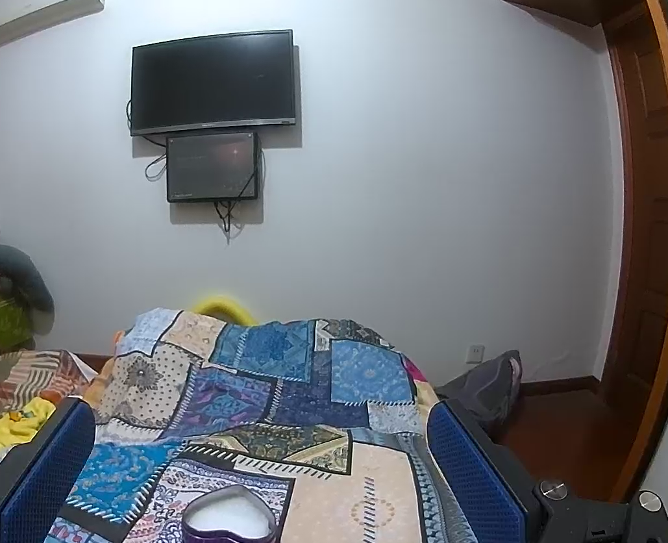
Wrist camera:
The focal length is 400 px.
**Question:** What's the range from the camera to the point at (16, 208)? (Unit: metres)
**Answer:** 1.6 m

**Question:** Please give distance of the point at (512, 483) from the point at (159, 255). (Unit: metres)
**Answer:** 1.8 m

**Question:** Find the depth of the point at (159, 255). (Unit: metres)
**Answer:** 1.7 m

